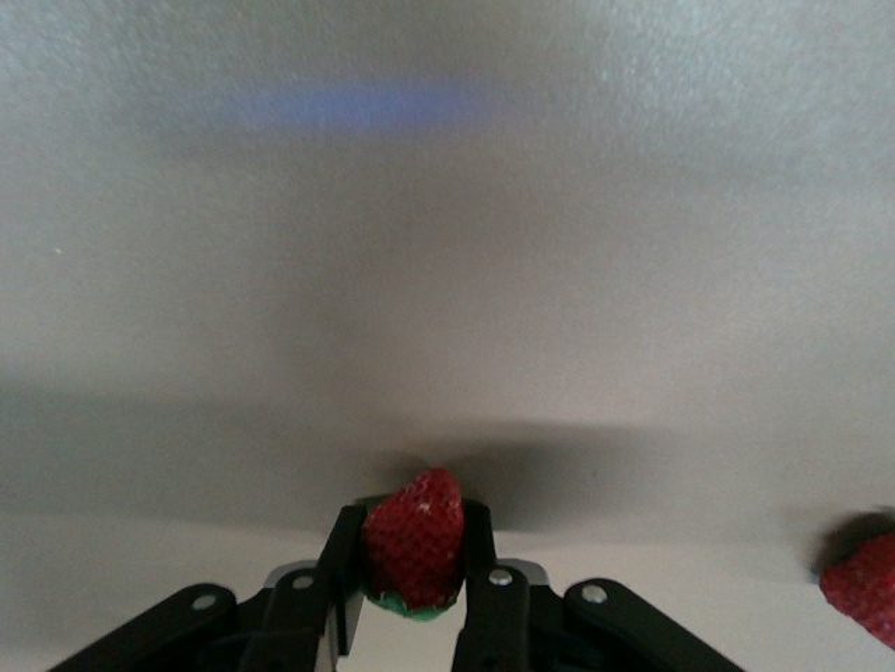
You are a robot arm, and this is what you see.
[request] distance from camera to the red strawberry at (414, 539)? No need to be exact.
[reply] 0.13 metres
[request] Can the hand, opened 0.05 metres, get around the red strawberry at (414, 539)? (yes/no)
[reply] Yes
